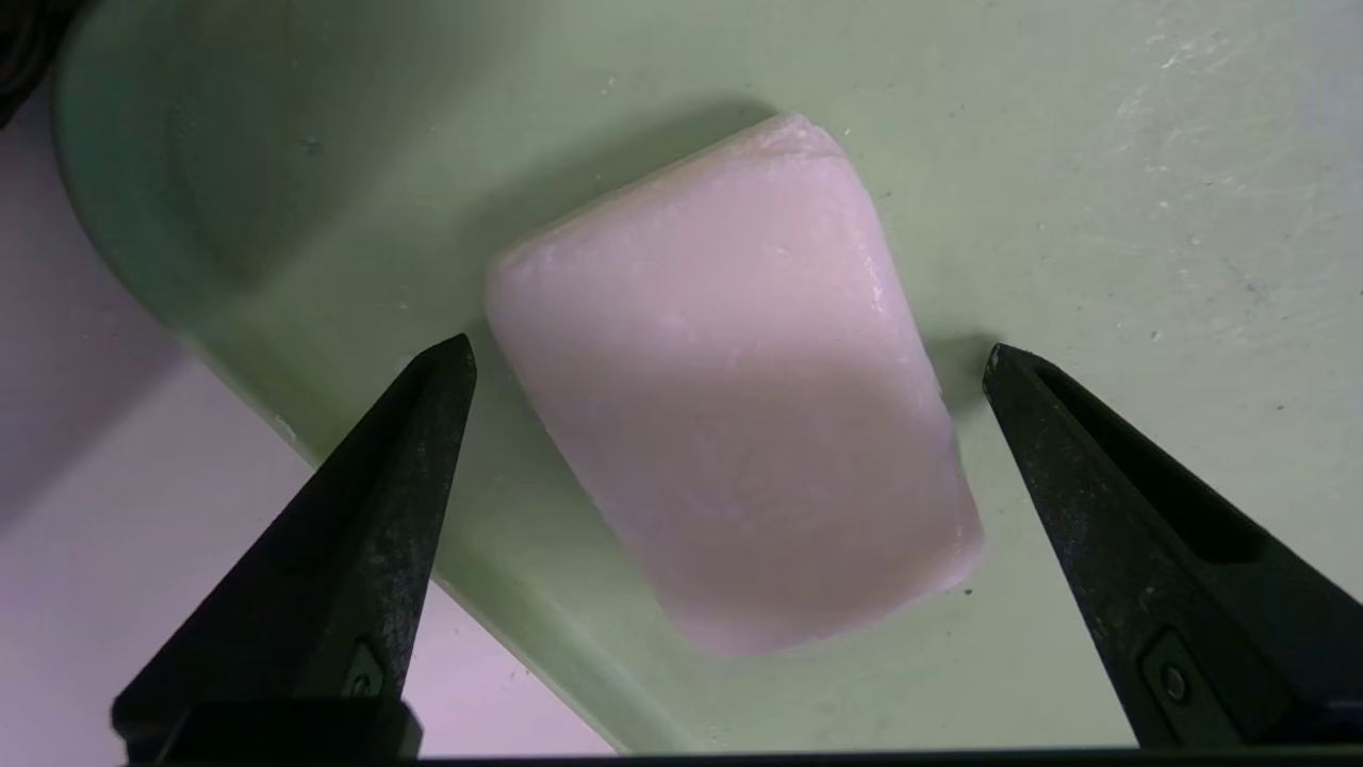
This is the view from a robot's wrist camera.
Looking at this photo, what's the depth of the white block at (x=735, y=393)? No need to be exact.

Somewhere near 102 mm.

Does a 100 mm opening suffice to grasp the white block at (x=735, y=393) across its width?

yes

